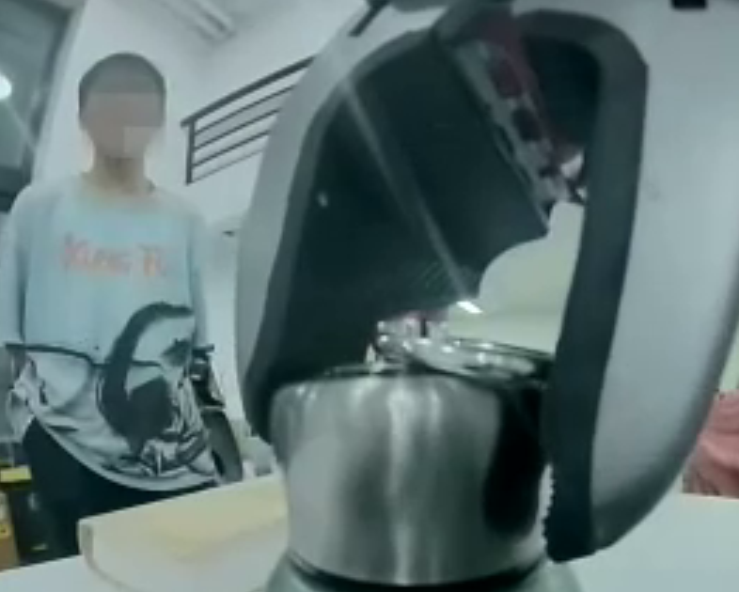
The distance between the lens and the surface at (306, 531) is 6.6cm.
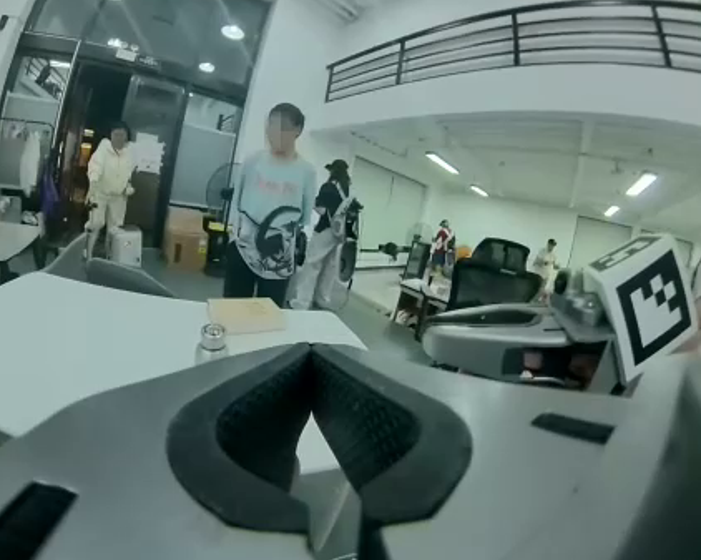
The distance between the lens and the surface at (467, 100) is 205.3cm.
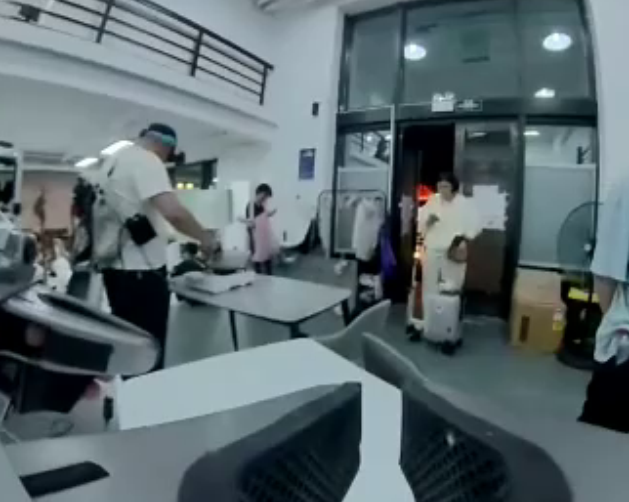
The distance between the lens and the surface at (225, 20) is 354.8cm.
